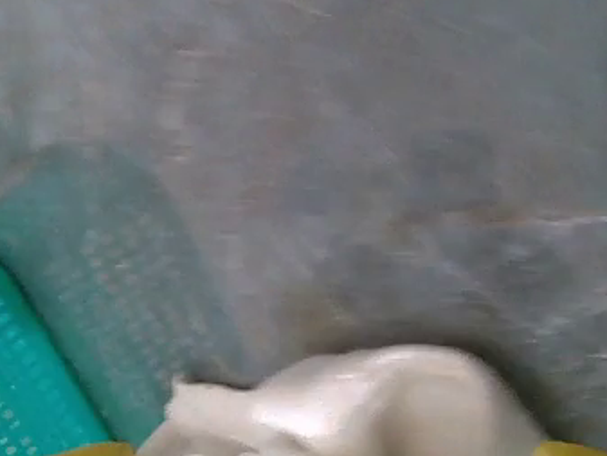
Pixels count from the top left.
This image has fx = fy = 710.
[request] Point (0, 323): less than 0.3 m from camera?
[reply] No
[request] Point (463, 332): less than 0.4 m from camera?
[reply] Yes
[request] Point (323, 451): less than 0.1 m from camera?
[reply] No
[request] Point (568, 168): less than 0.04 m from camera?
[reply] No
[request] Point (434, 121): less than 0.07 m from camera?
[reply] No
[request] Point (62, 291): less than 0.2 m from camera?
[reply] No
